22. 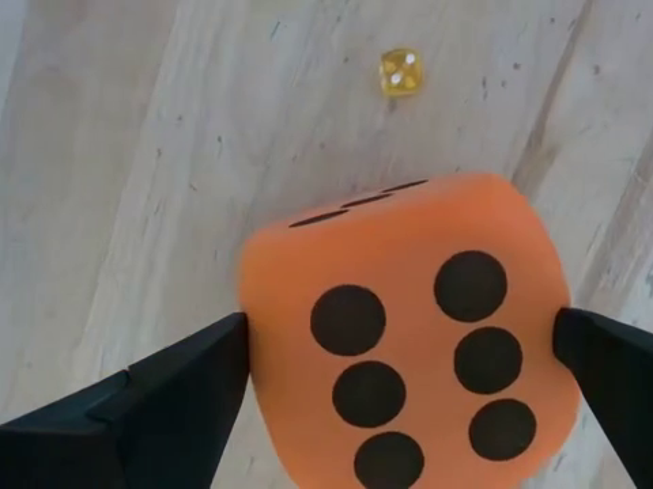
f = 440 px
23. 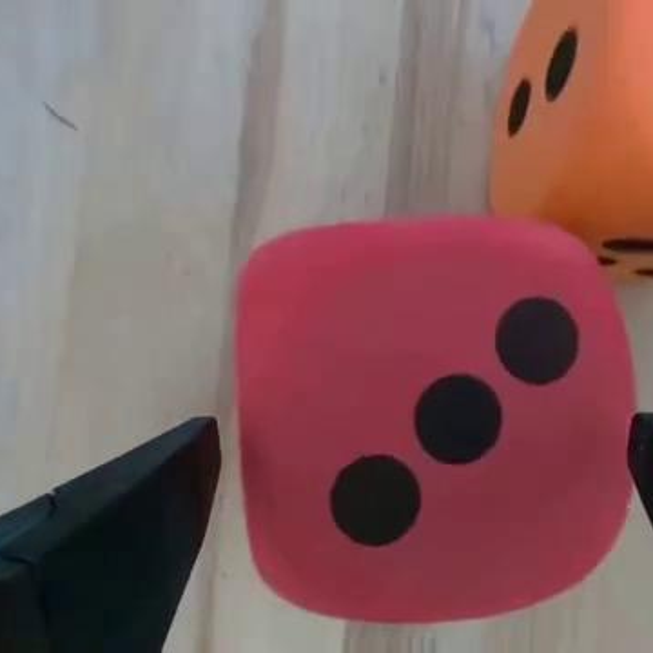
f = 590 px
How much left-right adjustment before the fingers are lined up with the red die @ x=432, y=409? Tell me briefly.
Roughly 2mm right for the red die @ x=432, y=409.
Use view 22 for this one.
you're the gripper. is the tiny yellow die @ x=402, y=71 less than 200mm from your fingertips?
yes
